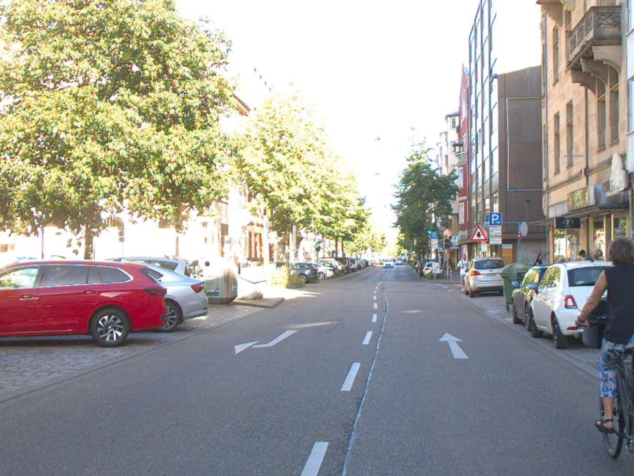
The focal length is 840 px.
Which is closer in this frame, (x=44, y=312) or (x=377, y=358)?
(x=377, y=358)

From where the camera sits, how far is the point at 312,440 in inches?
281

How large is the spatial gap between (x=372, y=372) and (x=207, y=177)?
1288 cm

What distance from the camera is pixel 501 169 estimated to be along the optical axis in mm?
60346

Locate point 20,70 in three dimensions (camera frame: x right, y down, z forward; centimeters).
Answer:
(-885, -475, 2521)

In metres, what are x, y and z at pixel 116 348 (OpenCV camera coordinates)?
(-3.53, 1.85, 14.68)

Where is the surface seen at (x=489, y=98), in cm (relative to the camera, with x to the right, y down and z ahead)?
(1368, -1056, 6642)

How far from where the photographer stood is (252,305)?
95.1ft

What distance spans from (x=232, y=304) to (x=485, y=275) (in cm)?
1171

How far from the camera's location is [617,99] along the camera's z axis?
28.7 m

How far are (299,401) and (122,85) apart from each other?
17027mm

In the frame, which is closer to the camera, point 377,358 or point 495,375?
point 495,375

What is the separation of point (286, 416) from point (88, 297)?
7410 millimetres

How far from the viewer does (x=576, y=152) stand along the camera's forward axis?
3431 centimetres

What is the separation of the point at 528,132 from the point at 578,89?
87.9 ft

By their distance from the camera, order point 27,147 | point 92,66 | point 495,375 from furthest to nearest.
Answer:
point 92,66, point 27,147, point 495,375

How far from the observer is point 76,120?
2267 centimetres

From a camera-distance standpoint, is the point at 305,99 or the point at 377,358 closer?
the point at 377,358

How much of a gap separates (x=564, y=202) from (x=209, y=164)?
18.0 m

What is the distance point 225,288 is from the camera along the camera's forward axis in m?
28.3

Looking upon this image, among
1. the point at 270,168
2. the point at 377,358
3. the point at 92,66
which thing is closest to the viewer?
the point at 377,358

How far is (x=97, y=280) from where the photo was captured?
1496cm

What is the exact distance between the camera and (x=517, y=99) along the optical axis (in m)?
60.3
